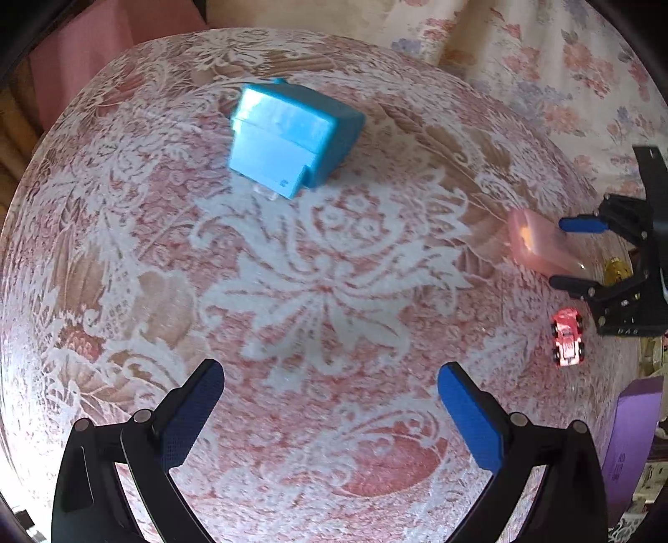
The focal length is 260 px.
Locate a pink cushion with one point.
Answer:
(104, 45)

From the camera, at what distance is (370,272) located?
0.483 feet

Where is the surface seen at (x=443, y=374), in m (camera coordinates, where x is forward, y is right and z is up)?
(0.101, 0.050, -0.038)

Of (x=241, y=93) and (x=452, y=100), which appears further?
(x=452, y=100)

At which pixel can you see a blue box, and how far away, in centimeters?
[288,141], 10.3 centimeters

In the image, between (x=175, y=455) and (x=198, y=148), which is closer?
(x=175, y=455)

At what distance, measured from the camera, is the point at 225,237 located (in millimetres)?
133

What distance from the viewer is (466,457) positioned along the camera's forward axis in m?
0.134

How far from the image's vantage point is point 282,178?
0.388 feet

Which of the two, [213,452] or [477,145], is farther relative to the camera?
[477,145]

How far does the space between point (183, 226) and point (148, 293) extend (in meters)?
0.044

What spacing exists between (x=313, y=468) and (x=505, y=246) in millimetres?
219

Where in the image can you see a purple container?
[630, 442]

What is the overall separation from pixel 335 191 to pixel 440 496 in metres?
0.222

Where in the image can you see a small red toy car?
[566,337]

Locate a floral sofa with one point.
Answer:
[542, 62]

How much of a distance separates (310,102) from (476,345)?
0.578ft

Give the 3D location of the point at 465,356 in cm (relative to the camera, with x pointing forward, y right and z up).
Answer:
(15.0, 9.0, -4.5)

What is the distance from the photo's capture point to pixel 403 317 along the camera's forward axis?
0.478ft

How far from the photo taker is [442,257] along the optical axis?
162 mm

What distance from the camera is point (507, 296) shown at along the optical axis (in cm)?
17.0

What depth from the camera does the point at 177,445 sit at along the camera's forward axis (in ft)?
0.199
